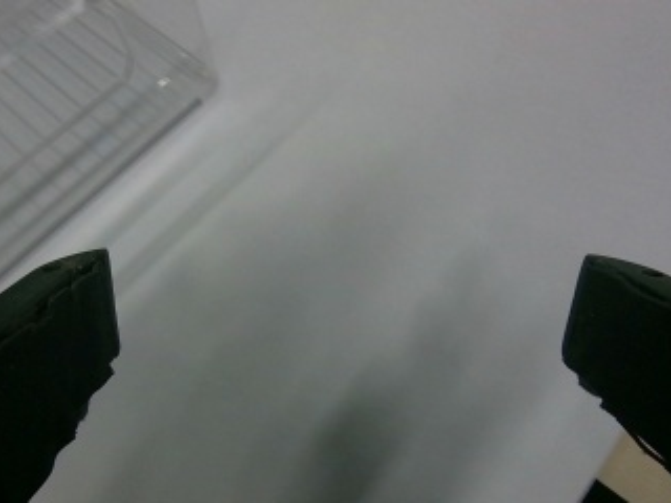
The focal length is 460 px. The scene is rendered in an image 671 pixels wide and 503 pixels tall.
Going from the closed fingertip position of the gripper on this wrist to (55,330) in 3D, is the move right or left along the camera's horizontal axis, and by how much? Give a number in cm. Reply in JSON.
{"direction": "left", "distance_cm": 4.4}

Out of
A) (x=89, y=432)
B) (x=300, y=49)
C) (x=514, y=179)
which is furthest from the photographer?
(x=300, y=49)

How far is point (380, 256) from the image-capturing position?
170mm

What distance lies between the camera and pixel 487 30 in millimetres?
211

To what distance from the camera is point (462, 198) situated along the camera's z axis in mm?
179

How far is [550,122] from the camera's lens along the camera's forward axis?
0.19 m

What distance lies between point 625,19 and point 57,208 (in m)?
0.26

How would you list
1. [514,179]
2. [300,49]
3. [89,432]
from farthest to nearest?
[300,49] > [514,179] > [89,432]

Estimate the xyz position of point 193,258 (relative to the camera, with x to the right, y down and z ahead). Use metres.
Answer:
(-0.053, 0.003, 0.167)

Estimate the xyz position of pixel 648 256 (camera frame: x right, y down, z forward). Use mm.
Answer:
(112, 2, 172)

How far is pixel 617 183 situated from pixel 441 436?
4.67 inches

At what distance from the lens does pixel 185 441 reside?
144 millimetres

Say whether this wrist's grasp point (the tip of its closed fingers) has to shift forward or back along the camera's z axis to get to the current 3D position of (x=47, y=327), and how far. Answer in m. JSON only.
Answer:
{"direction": "back", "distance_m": 0.047}

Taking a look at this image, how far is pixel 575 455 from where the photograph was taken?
0.15m

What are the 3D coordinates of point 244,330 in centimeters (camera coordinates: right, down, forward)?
(-3.2, 2.8, 15.8)

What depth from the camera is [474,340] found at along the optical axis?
159 millimetres

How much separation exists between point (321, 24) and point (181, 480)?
19.7 cm

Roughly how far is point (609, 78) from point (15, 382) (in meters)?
0.23

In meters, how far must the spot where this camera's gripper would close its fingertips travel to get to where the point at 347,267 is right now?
0.06

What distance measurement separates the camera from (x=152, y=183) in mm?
178

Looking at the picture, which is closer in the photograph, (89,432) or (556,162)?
(89,432)

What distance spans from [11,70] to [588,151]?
0.25 metres

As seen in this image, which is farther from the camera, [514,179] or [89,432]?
[514,179]

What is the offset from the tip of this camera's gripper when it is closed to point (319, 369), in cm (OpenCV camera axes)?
(-0.6, 3.8, 4.2)

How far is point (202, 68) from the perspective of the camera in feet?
0.66

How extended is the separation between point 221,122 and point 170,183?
0.113ft

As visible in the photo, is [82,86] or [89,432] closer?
[89,432]
